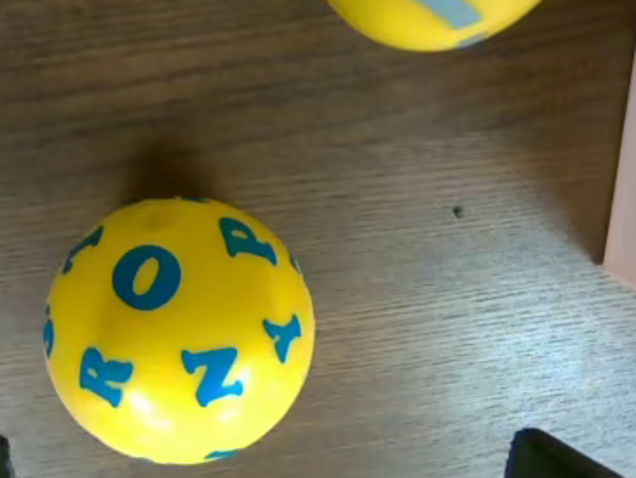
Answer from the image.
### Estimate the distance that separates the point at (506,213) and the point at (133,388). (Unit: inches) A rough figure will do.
5 inches.

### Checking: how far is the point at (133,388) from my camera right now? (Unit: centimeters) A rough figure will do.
11 centimeters.

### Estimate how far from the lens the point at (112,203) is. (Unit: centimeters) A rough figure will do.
16 centimeters.

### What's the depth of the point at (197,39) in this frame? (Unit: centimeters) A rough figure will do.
15 centimeters.

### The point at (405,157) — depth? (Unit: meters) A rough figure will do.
0.18 meters.

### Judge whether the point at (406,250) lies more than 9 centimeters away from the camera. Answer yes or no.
Yes.

